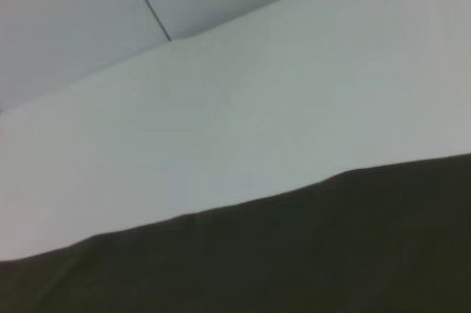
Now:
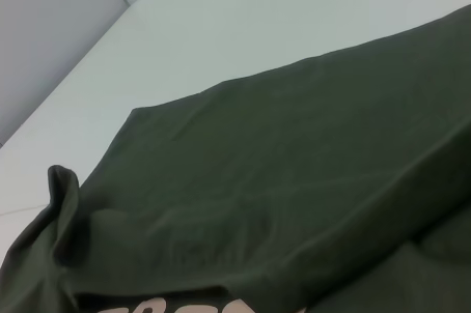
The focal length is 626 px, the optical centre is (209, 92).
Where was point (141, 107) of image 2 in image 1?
[0, 260]
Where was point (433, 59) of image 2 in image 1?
[316, 235]
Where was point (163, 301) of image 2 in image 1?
out of view
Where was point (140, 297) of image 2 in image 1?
out of view
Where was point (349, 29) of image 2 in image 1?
[228, 182]
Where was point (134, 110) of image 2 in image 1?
out of view
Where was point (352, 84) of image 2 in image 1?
[234, 257]
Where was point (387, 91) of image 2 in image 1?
[271, 273]
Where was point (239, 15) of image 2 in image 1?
[112, 146]
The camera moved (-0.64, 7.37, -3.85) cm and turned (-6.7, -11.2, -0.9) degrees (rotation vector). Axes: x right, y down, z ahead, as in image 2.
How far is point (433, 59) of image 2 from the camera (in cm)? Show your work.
Same point in image 1: (316, 235)
Lens distortion: small
Without the rotation = (316, 235) rotated by (6.7, 11.2, 0.9) degrees = (443, 168)
Shift in y = 168 - 59 = 109 px
Pixels from centre = 168 - 92 = 76 px
Depth = (focal length × move down - pixels from centre × move ahead) / shift = (626 × 7.37 - 76 × (-3.85)) / 109 = (4613.62 - (-292.6)) / 109 = 4906.22 / 109 = 45.0 cm
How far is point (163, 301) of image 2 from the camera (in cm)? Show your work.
Same point in image 1: out of view, so can't triangulate
Estimated depth ≈ 41.2 cm
